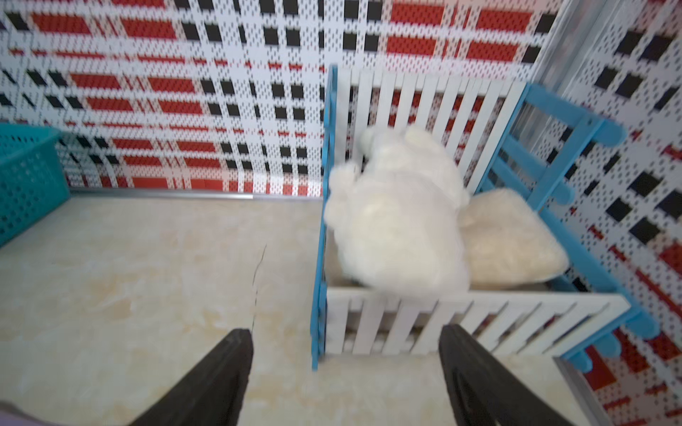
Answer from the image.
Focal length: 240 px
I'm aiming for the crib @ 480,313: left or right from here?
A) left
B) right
B)

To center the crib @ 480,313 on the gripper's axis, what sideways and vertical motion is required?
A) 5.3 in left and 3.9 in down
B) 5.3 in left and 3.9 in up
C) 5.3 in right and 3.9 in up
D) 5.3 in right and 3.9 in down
D)

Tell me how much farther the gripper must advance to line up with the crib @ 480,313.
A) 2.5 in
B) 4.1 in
B)

